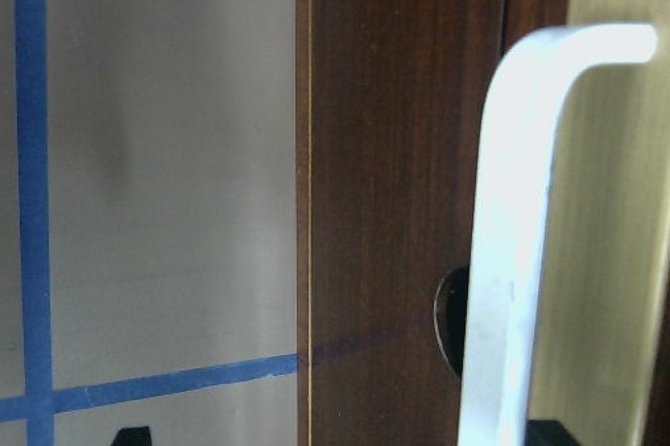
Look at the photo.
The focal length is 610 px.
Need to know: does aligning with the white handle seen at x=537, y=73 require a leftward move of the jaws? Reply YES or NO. NO
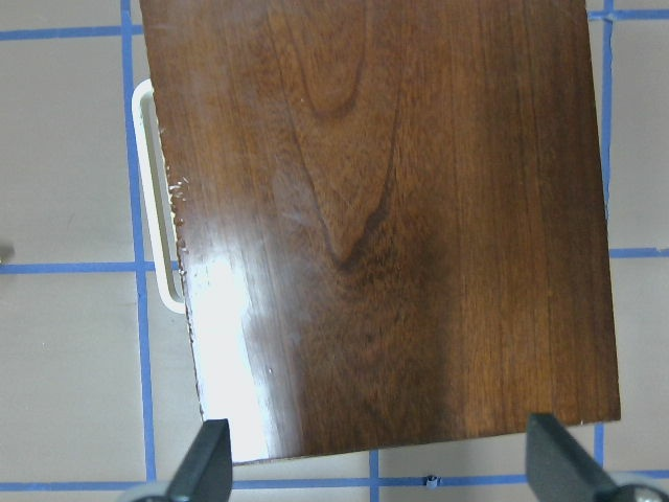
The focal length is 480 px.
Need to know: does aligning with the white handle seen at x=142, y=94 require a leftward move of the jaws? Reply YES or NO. YES
